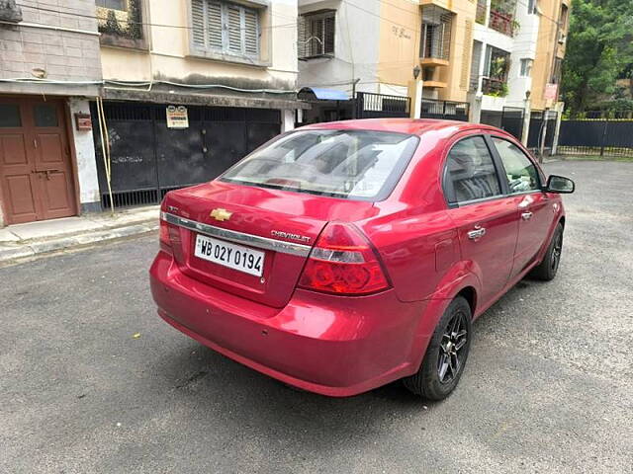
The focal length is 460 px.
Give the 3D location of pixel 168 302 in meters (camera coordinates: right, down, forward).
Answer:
(-0.92, 0.41, 2.85)

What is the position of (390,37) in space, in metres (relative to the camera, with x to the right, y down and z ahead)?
(2.47, -6.71, 15.37)

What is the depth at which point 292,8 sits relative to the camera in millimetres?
11367

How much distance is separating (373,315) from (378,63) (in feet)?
47.2

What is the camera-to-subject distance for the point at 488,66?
2161 centimetres

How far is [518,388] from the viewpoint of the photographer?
3.01 meters

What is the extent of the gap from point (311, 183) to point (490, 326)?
222cm

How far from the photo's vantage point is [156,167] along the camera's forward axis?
9.49m

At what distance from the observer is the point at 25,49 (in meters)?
7.01

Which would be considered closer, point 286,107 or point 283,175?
point 283,175

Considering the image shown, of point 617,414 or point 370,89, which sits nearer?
point 617,414

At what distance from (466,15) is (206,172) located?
537 inches

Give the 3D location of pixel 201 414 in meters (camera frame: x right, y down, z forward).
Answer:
(-0.68, 1.04, 2.69)

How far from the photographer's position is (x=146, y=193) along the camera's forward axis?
31.3 feet

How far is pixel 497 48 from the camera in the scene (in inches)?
869

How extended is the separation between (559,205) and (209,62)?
7.95 meters

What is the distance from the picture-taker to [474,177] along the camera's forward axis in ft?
10.5

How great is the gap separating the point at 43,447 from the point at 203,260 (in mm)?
1276

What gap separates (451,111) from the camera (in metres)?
18.5

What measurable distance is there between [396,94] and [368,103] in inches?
82.2

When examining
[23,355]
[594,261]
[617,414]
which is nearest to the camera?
[617,414]

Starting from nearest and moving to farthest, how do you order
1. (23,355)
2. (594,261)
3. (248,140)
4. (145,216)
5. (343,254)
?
(343,254), (23,355), (594,261), (145,216), (248,140)

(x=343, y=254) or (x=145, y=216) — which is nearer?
(x=343, y=254)
